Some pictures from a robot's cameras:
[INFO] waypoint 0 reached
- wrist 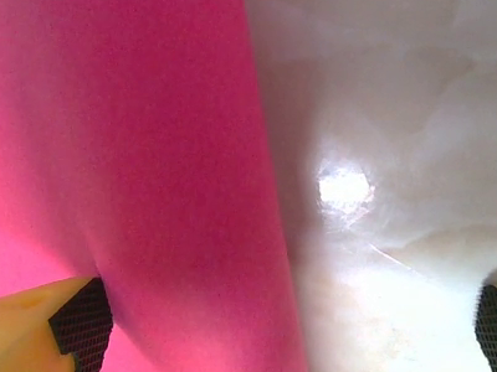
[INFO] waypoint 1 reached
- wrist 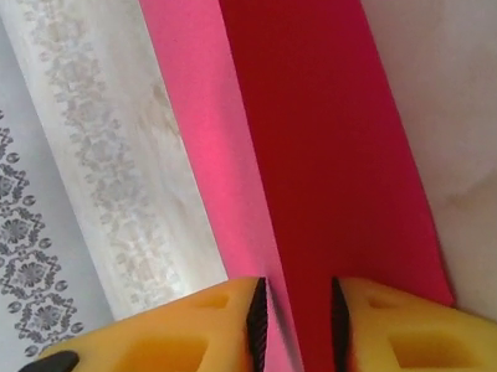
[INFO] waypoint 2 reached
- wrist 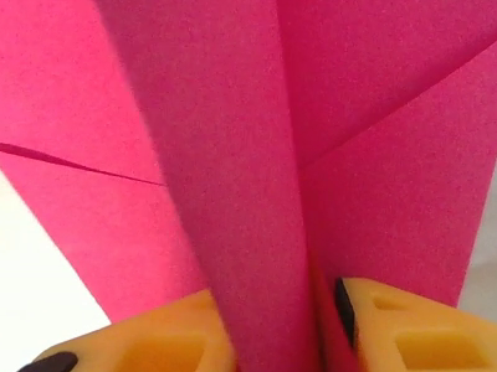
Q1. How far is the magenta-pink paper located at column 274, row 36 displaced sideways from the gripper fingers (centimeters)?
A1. 0.5 centimetres to the left

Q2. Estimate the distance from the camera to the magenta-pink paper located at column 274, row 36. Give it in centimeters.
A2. 8.2 centimetres

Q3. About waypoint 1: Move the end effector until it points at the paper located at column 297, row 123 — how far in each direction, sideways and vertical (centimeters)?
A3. 0.1 centimetres to the left / 3.7 centimetres up

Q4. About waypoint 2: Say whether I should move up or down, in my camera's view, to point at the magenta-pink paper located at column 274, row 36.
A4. up

